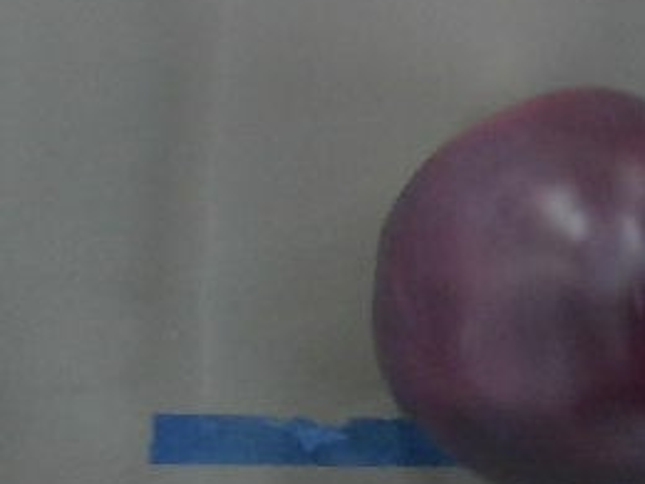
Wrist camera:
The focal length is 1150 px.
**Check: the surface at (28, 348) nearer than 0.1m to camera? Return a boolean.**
false

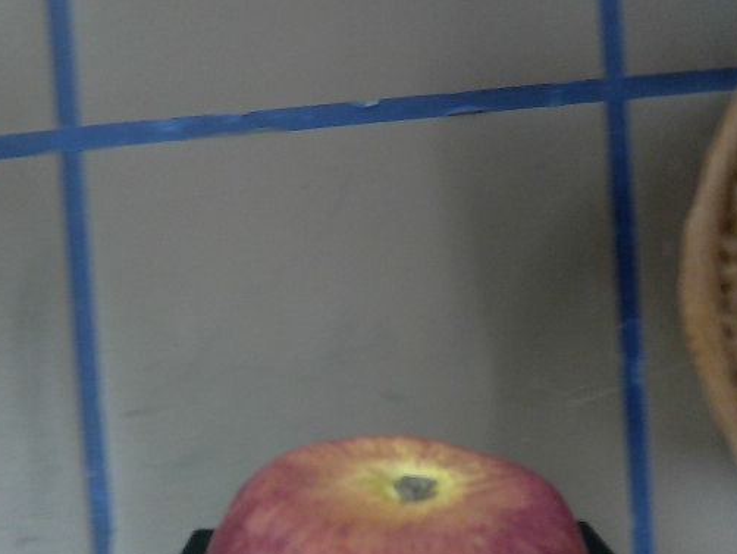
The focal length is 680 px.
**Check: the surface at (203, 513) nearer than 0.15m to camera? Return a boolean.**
false

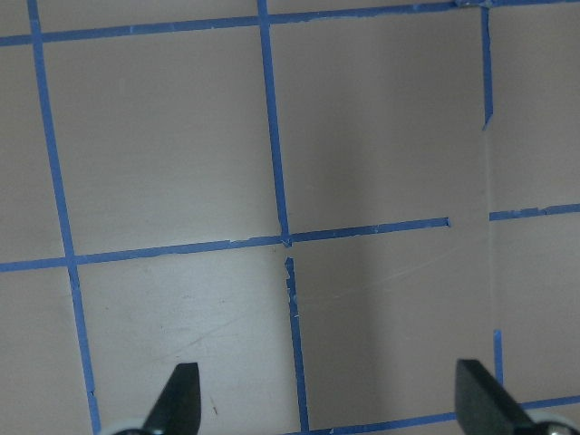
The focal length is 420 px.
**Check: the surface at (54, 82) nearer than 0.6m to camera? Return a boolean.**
true

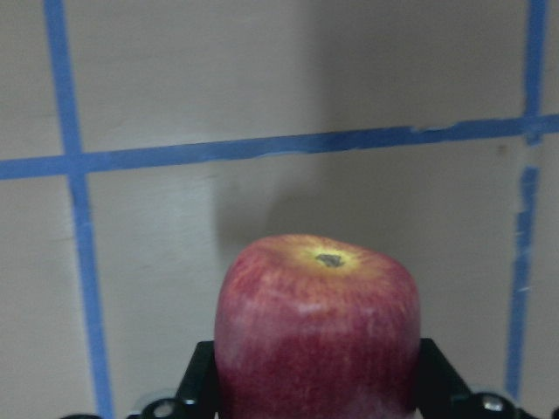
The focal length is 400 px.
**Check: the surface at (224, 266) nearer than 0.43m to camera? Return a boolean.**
true

